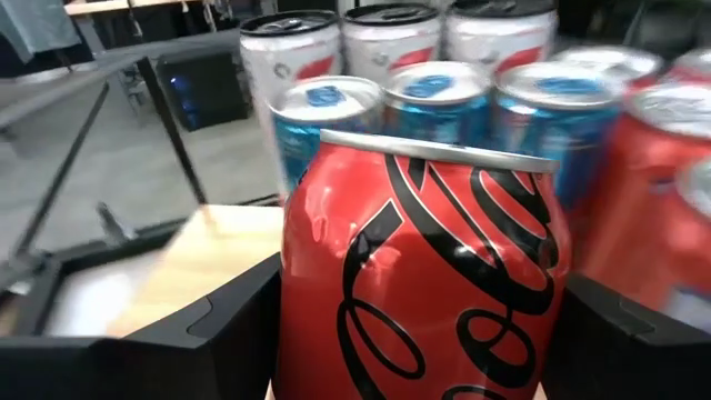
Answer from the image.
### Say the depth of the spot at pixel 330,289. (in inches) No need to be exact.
3 inches.

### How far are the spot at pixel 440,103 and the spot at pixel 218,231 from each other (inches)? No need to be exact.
9 inches.

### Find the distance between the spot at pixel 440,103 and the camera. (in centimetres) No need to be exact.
16 centimetres.

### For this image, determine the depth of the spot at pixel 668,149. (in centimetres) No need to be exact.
15 centimetres.

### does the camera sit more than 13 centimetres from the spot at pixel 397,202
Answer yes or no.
No.

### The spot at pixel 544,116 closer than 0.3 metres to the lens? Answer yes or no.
Yes.

